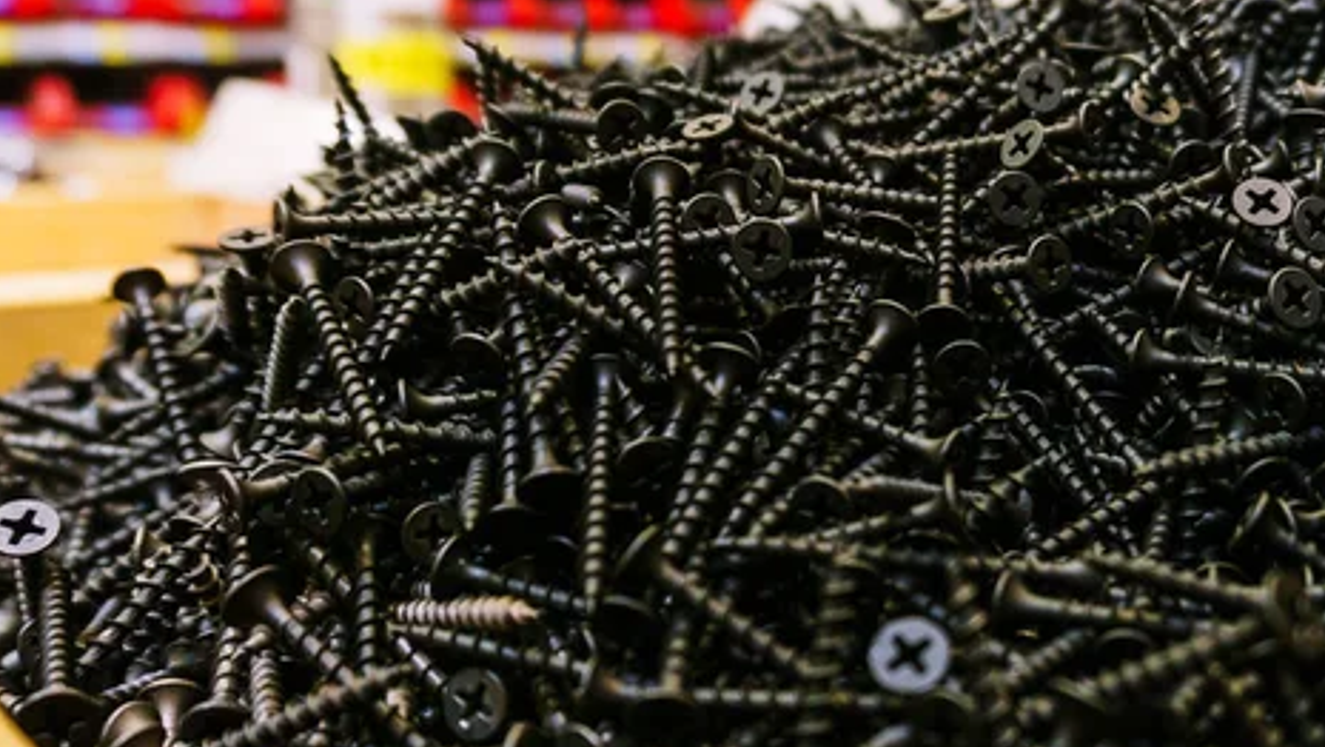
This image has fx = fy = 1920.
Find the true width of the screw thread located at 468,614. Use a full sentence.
The true width of the screw thread located at 468,614 is 4 millimetres.

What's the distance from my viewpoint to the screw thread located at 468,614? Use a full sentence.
From where the picture was taken, the screw thread located at 468,614 is about 225 millimetres away.

